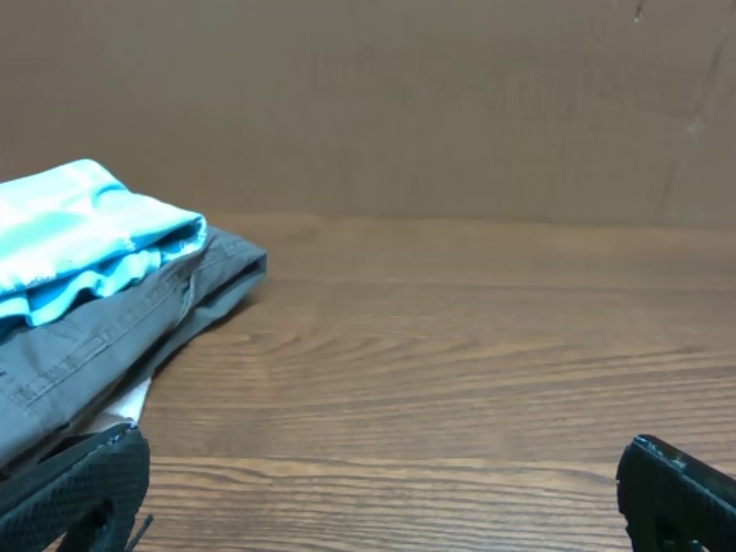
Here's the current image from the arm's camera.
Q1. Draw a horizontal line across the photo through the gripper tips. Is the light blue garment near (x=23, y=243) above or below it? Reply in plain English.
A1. In the photo, the light blue garment near (x=23, y=243) is above the gripper tips.

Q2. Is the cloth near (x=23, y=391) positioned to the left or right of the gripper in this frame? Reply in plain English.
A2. To center on the cloth near (x=23, y=391), the arm must translate left.

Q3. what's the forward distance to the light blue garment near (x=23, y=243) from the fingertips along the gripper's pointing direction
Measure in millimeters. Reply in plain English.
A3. The axial distance from the jaws to the light blue garment near (x=23, y=243) is 223 millimeters.

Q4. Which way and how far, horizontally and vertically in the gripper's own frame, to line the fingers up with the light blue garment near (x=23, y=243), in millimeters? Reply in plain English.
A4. Aligning the claw with the light blue garment near (x=23, y=243) in the tool frame takes 234 millimeters left and 47 millimeters down.

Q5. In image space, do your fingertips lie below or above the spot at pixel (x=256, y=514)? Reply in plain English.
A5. In the picture, the fingertips are above the spot at pixel (x=256, y=514).

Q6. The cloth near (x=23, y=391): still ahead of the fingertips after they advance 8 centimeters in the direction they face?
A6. yes

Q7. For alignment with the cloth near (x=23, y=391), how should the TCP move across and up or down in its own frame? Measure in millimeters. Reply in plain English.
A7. In the gripper's frame, pointing the fingers straight at the cloth near (x=23, y=391) calls for a shift of 186 millimeters left and 91 millimeters down.

